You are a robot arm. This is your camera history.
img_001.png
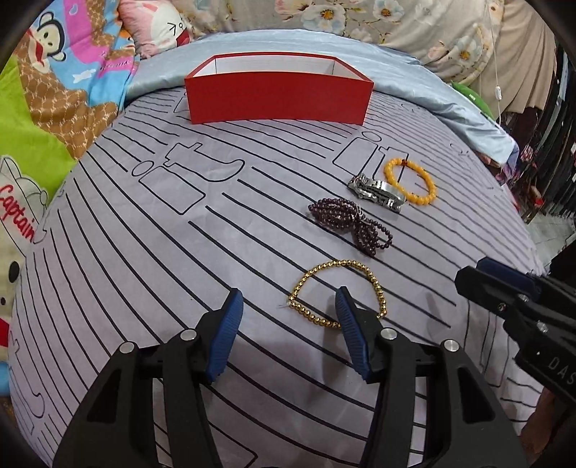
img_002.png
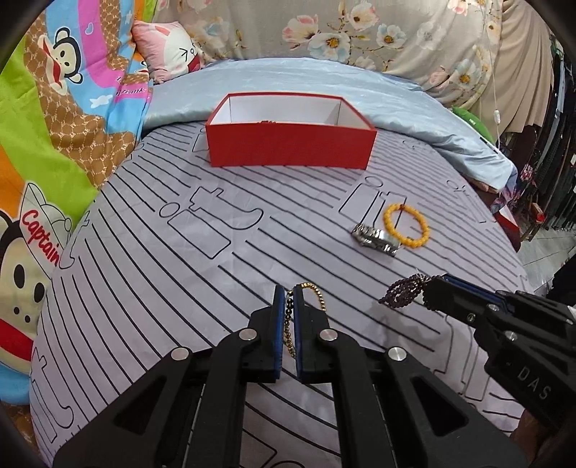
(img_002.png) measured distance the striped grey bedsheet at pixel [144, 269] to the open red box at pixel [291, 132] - 22.8 centimeters
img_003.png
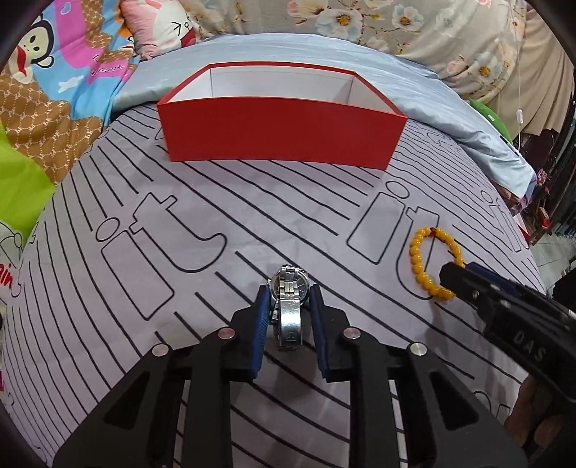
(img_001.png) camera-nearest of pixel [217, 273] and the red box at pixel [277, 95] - pixel [217, 273]
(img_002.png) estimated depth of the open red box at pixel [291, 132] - 25.7 centimeters
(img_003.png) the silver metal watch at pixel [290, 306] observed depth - 10.9 centimeters
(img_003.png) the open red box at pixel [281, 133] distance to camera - 17.9 centimeters
